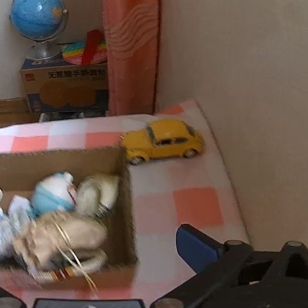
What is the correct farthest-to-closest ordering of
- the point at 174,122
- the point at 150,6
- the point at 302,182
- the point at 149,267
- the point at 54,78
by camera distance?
the point at 54,78 > the point at 150,6 > the point at 174,122 > the point at 149,267 > the point at 302,182

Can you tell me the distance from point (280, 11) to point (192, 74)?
294 millimetres

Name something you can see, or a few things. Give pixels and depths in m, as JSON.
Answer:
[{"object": "beige drawstring pouch", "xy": [61, 236], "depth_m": 0.204}, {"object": "cardboard box", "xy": [24, 166], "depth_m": 0.282}, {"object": "yellow toy car", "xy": [163, 140], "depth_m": 0.353}, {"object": "blue plush", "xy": [54, 194], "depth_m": 0.262}]

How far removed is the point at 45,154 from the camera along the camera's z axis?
27.6 centimetres

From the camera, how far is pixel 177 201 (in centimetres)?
32.6

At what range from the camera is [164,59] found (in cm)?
70.3

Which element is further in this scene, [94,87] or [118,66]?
[94,87]

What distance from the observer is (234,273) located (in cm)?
7.9

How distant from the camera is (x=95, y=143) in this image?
384 millimetres

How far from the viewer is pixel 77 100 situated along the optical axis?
1005 millimetres

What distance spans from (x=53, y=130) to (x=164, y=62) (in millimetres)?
426

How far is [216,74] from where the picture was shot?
389 millimetres

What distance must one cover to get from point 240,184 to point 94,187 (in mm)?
178

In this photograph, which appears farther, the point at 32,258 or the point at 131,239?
the point at 131,239

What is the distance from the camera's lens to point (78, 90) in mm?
970

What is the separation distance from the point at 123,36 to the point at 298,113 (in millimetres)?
576

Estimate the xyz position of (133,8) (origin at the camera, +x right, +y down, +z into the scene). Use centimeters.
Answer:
(-3.6, -37.2, 63.7)

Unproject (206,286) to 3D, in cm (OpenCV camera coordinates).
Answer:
(1.6, 3.7, 7.1)
